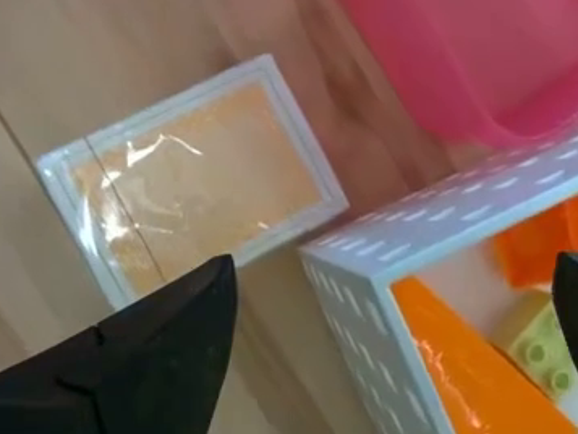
far object the spot at <109, 382> vs the spot at <517, 5>: spot at <517, 5>
depth of the spot at <80, 295> (inches): 8
the spot at <282, 416> camera distance (inches): 8
camera depth of the spot at <387, 159> (inches): 9
